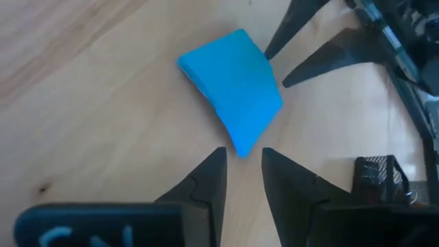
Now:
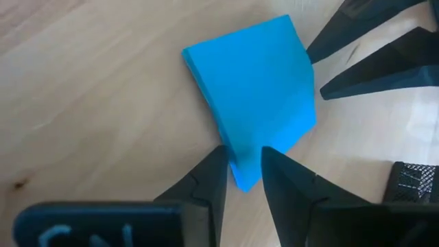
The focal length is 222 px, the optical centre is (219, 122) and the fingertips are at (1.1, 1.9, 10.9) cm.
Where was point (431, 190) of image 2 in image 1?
[387, 177]
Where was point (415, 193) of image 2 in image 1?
[375, 182]
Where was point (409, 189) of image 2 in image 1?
[370, 179]
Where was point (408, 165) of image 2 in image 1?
[367, 159]
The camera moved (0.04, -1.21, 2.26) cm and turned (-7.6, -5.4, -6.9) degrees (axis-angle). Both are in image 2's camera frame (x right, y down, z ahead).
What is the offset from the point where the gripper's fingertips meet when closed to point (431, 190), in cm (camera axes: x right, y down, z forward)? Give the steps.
In image 1: (387, 177)
Lens distortion: small
Without the rotation = (387, 177) rotated by (7.6, 5.4, 6.9) degrees = (410, 171)
Parallax in x = 410 - 431 = -21 px
Pixels from centre = 410 - 219 = 191 px
Depth = (focal length * move right - pixels from centre * move ahead) / parallax = (222 * 0.04 - 191 * 2.26) / (-21) = (8.88 - 431.66) / (-21) = -422.78 / (-21) = 20.1 cm
Right of the camera ~ 19.5 cm
Down from the camera ~ 6.2 cm
From the fingertips = (right, down, depth) - fingertips = (19.5, 6.2, 20.1) - (1.1, 1.9, 10.9) = (18.4, 4.3, 9.2) cm
Between the fingers? no
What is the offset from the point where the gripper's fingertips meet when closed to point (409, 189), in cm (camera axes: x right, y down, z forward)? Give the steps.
In image 1: (370, 179)
Lens distortion: small
Without the rotation = (370, 179) rotated by (7.6, 5.4, 6.9) degrees = (391, 171)
Parallax in x = 391 - 409 = -18 px
Pixels from centre = 391 - 219 = 172 px
Depth = (focal length * move right - pixels from centre * move ahead) / parallax = (222 * 0.04 - 172 * 2.26) / (-18) = (8.88 - 388.72) / (-18) = -379.84 / (-18) = 21.1 cm
Right of the camera ~ 18.3 cm
Down from the camera ~ 6.4 cm
From the fingertips = (right, down, depth) - fingertips = (18.3, 6.4, 21.1) - (1.1, 1.9, 10.9) = (17.2, 4.5, 10.2) cm
Between the fingers? no
